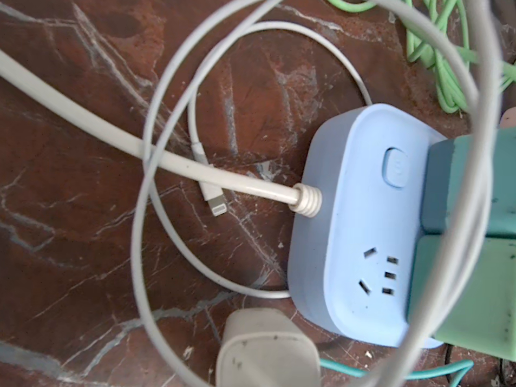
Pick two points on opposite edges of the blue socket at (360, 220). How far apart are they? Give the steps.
Actual span ≈ 9.3 cm
Edge pixels: (338, 333), (385, 104)
Span in the image = √((385 - 338)² + (333 - 104)²) = 234 px
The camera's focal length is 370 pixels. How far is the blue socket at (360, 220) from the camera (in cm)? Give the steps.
Distance = focal length × actual span / span in the image = 370 × 9.3 / 234 = 14.7 cm
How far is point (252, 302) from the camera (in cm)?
16.2
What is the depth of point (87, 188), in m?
0.129
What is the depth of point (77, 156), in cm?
12.8
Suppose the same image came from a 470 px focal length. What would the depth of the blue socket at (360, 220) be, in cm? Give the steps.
Distance = focal length × actual span / span in the image = 470 × 9.3 / 234 = 18.7 cm
